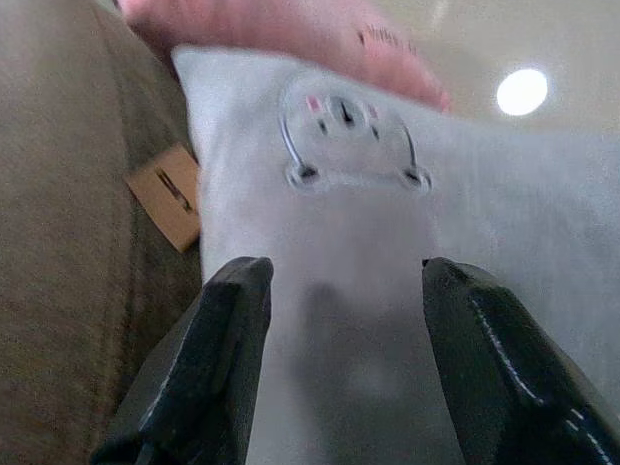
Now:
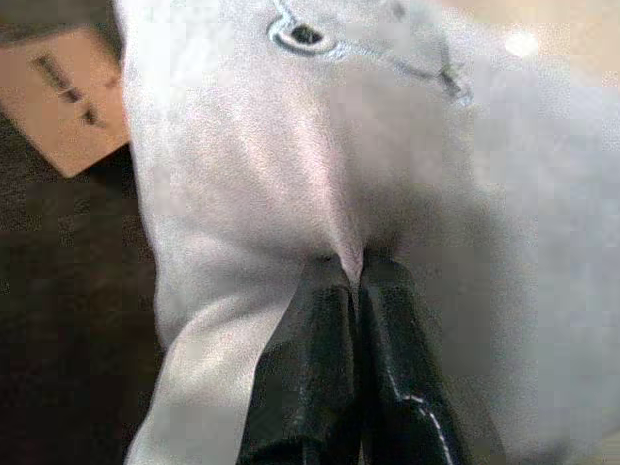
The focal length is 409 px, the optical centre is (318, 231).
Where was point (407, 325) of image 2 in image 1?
on the gripper
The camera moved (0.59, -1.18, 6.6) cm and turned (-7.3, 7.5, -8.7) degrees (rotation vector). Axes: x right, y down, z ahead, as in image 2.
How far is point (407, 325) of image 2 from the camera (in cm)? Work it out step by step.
In image 1: it moves with the camera, so can't triangulate
Estimated depth ≈ 6.8 cm
